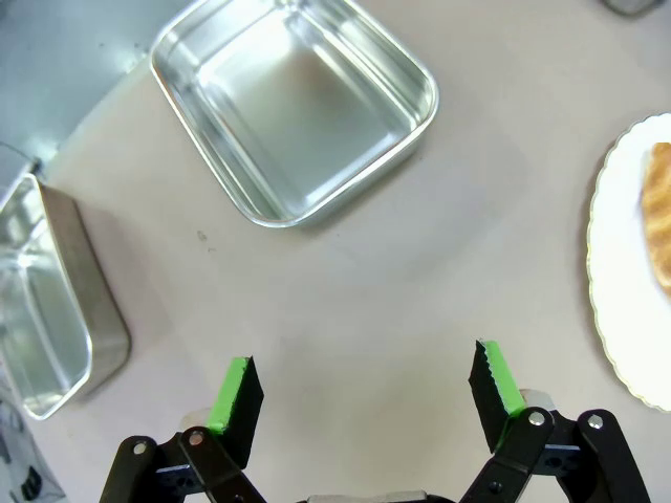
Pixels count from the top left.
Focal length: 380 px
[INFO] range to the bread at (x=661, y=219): 18 cm
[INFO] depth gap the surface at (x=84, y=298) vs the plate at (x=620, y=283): 3 cm
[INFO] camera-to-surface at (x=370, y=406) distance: 23 cm
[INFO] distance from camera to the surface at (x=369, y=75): 25 cm
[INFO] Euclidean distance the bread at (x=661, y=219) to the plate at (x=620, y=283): 5 cm
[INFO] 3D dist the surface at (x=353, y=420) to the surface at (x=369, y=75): 23 cm
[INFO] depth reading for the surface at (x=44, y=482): 28 cm
